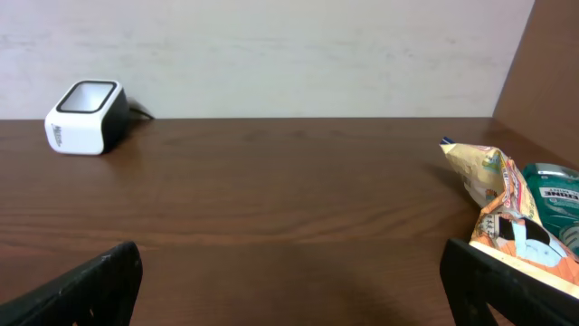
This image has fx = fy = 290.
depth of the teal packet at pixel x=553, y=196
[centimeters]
36.0 cm.
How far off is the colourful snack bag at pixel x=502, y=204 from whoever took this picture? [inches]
10.6 in.
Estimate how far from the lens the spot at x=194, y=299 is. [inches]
10.3 in.
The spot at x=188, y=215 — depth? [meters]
0.354 m.
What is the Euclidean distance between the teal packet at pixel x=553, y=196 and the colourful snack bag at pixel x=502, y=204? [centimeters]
15.9 cm.
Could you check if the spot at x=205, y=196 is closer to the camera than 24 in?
Yes.
